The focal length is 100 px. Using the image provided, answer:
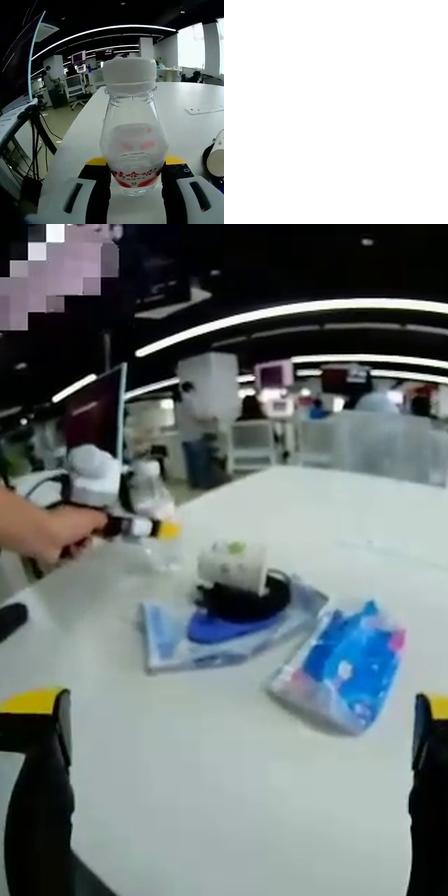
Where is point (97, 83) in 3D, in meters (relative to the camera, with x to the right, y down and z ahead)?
(-0.365, -0.662, 2.272)

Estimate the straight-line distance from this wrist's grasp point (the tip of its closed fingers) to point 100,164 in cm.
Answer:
4.7

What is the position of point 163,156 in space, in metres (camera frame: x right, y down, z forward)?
(0.040, 0.036, 0.066)

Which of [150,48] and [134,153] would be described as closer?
[134,153]

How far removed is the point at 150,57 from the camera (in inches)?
180.62

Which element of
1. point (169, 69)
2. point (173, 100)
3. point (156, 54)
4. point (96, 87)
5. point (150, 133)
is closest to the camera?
point (150, 133)

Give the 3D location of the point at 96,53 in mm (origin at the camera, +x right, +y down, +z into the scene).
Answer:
(-614, -1869, 2809)

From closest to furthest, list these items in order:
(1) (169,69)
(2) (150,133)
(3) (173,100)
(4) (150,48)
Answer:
(2) (150,133)
(3) (173,100)
(1) (169,69)
(4) (150,48)

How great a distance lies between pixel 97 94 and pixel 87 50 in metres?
5.71

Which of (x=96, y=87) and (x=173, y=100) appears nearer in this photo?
(x=173, y=100)

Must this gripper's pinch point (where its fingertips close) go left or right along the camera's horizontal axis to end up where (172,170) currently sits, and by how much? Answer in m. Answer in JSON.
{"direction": "right", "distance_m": 0.025}

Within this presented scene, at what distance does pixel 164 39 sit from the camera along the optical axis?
3.69 metres

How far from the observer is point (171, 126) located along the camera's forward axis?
248mm

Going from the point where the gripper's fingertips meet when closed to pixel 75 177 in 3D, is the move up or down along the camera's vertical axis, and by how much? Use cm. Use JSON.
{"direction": "down", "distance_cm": 7.6}

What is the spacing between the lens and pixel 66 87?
7.574 feet

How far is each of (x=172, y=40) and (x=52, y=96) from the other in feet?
18.11

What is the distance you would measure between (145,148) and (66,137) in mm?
290

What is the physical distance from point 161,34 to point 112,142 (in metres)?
5.93

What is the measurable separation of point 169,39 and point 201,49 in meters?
2.33

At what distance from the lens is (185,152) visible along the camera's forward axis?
6.25 inches

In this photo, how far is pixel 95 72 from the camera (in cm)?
225.9

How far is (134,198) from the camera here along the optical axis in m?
0.11

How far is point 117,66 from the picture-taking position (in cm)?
5.2

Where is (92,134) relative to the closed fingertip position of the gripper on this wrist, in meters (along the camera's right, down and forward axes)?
(-0.082, 0.011, 0.161)

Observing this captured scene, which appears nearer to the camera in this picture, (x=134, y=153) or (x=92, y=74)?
(x=134, y=153)

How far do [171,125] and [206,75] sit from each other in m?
2.78

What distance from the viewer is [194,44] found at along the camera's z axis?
6.090ft
